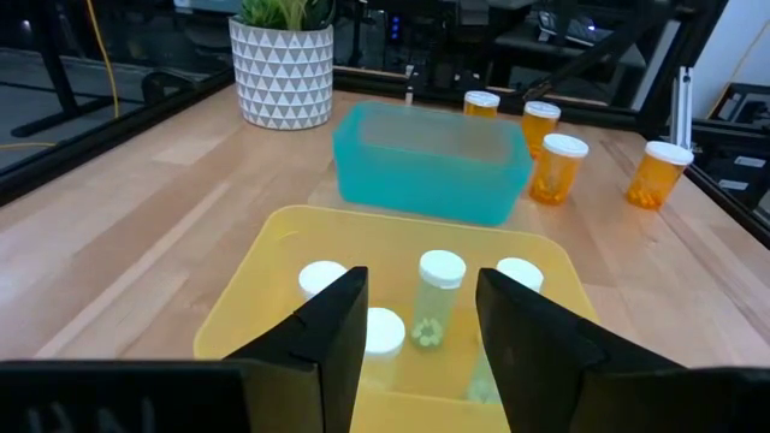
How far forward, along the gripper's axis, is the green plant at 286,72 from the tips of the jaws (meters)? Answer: It's 0.423 meters.
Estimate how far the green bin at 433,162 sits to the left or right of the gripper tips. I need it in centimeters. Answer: My estimate is 3.0 centimeters right.
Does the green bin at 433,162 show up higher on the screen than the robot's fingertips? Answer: Yes.
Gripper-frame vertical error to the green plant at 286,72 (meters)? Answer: The gripper should go 0.064 meters up.
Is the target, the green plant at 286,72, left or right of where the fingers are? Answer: Should be left.
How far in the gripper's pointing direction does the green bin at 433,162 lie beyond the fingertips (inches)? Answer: Roughly 9.9 inches ahead of the tips.
